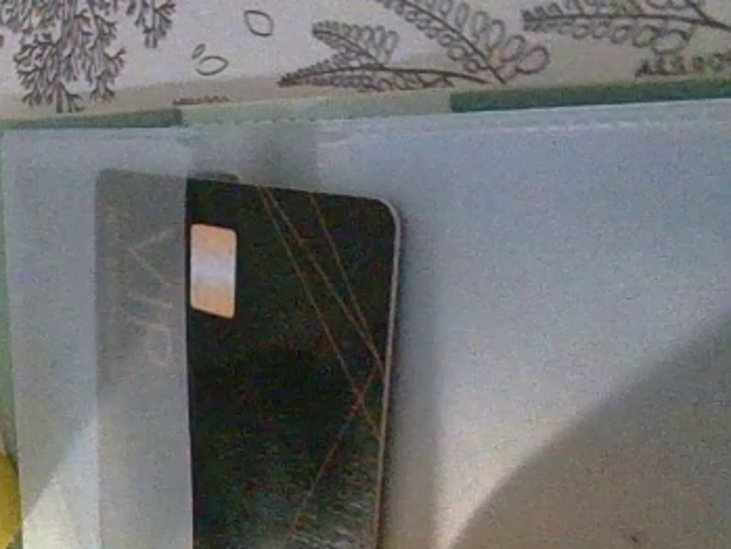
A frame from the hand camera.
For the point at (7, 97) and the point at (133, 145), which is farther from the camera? point at (7, 97)
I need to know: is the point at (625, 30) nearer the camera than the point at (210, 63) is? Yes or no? Yes
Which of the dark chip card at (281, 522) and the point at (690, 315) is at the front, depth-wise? point at (690, 315)
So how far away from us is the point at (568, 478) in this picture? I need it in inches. 3
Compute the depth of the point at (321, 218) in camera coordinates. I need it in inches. 4
